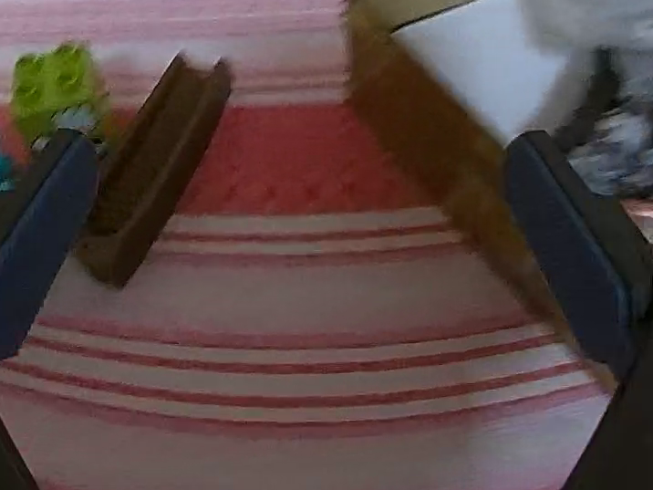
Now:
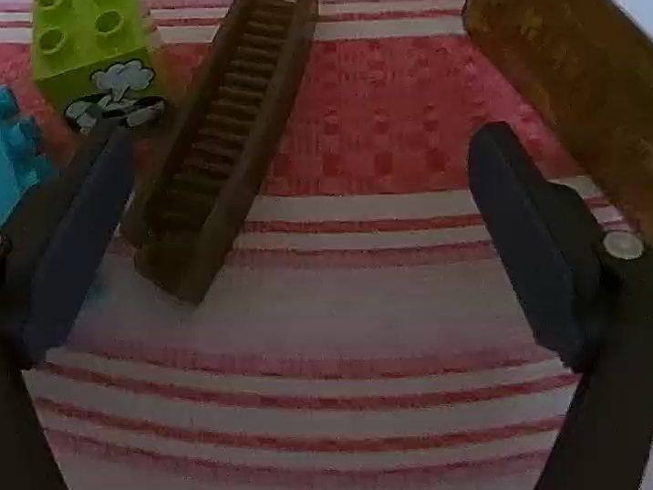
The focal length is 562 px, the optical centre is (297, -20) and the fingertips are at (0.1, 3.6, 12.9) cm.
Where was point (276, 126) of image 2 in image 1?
[190, 165]
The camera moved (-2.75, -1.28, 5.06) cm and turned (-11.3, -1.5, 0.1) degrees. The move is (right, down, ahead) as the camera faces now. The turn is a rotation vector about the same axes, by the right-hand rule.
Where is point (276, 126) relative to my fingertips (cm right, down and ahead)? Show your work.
Match in image 1: (190, 165)
Lens distortion: too large to triangulate
Depth ≈ 14.5 cm
Right of the camera = (x - centre x) × depth / focal length = (276 - 297) × 14.5 / 562 = -0.5 cm
Down from the camera = (y - centre y) × depth / focal length = (126 - (-20)) × 14.5 / 562 = 3.8 cm
Offset = (right, down, depth) - fingertips = (-0.5, 3.8, 14.5) - (0.1, 3.6, 12.9) = (-0.6, 0.2, 1.6) cm
If I closed now, would that point be between the fingertips? maybe
